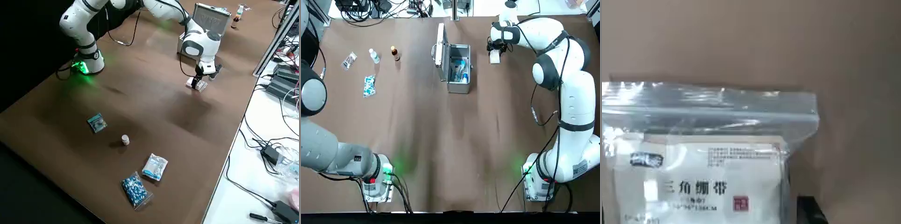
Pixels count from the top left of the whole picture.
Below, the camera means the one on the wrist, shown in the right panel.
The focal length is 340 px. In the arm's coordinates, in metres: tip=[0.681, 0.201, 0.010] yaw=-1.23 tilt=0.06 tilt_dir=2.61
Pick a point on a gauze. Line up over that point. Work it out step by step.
Gauze: at (704, 195)
Where the gripper would land: (702, 200)
Gap right in the picture ≈ 0.002 m
Gap up in the picture ≈ 0.012 m
Picture right, in the arm's axes = (cos(yaw), sin(yaw)) = (cos(-1.23), sin(-1.23)) = (0.334, -0.942)
Picture up, in the arm's axes = (-sin(yaw), cos(yaw)) = (0.942, 0.334)
Move = gap right * picture right + gap up * picture up = 0.002 * (0.334, -0.942) + 0.012 * (0.942, 0.334) = (0.012, 0.002) m
Target = tip + move = (0.681, 0.201) + (0.012, 0.002) = (0.693, 0.203) m
Length of the move = sqrt(0.012^2 + 0.002^2) = 0.012 m
Lined up before moving (within 0.02 m)? 0.012 < 0.02, so yes
